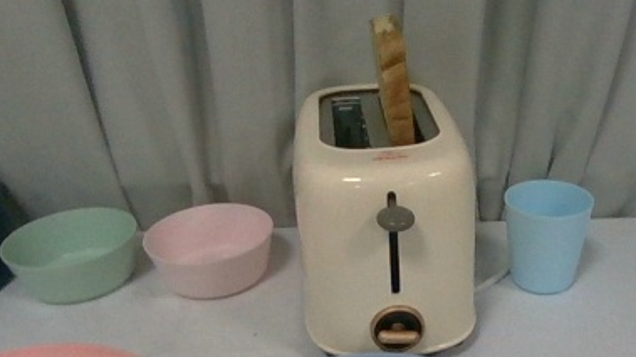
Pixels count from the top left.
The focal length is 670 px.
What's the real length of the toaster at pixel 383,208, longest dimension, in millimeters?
186 millimeters

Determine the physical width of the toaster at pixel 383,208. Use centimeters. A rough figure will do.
13 centimeters

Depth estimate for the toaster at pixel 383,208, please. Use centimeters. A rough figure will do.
44 centimeters

